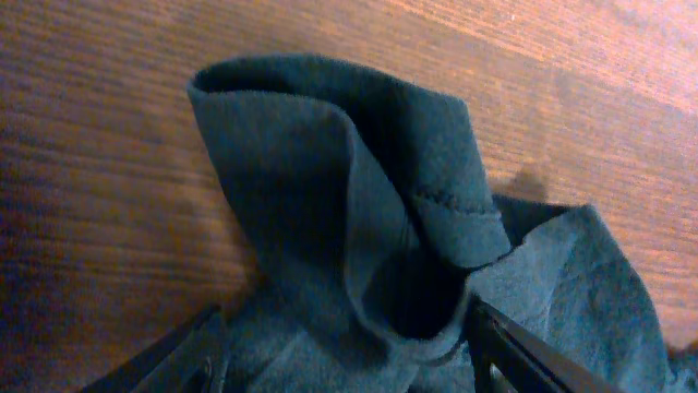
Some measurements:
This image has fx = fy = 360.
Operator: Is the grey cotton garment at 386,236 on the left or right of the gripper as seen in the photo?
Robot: right
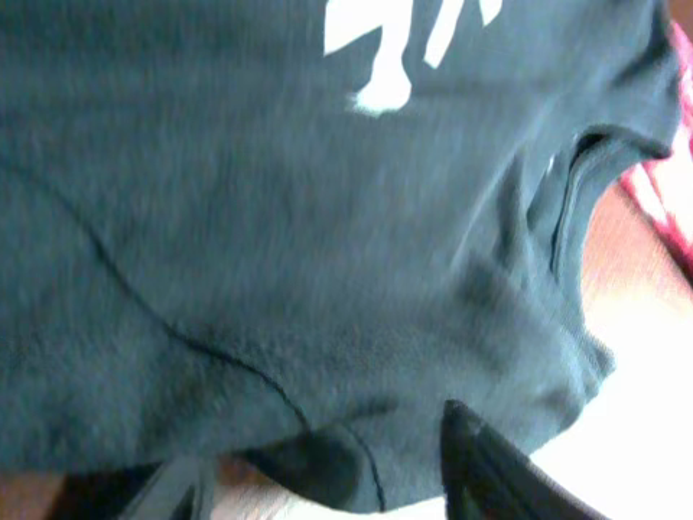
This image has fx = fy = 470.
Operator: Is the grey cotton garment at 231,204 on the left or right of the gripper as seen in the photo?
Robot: left
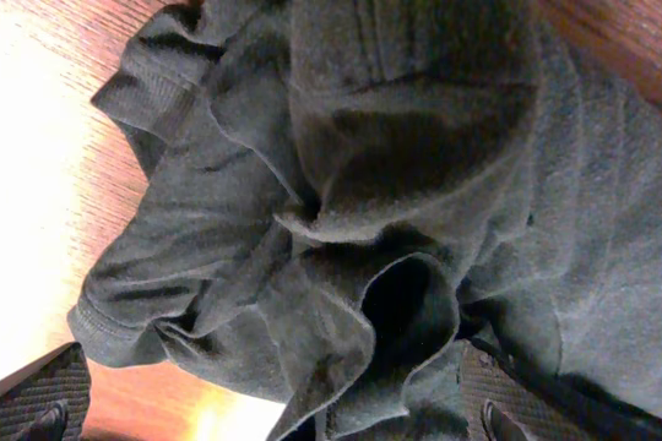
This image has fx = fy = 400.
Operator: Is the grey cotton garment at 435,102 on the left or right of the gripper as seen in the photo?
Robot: right
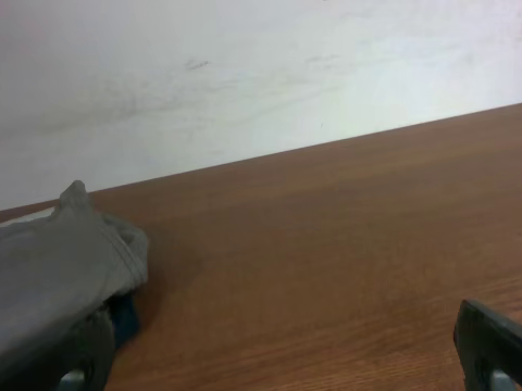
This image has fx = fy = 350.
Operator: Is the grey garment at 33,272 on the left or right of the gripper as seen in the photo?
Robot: left
